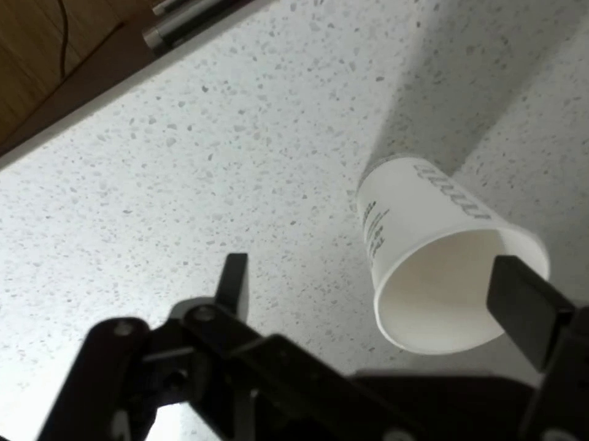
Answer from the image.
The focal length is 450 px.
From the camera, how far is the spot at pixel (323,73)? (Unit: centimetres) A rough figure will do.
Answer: 24 centimetres
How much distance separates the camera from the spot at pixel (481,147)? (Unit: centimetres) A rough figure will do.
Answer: 28 centimetres
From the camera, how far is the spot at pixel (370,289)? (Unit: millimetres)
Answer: 333 millimetres
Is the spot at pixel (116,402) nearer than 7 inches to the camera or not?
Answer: yes
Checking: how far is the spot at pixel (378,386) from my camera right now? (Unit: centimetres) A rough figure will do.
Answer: 9 centimetres
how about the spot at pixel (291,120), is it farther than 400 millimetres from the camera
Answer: no
